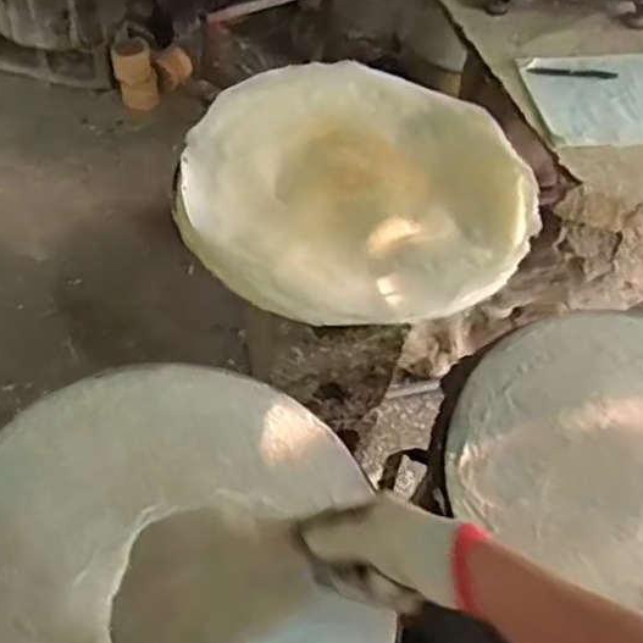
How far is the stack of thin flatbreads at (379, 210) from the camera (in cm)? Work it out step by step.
Edge pixels: (172, 193), (539, 193)
Physical span ≈ 42.3 cm
Span in pixels = 539 - 172 = 367 px
Focal length ≈ 730 px
Distance = focal length · physical span / span in pixels = 730 · 42.3 / 367 = 84.1 cm
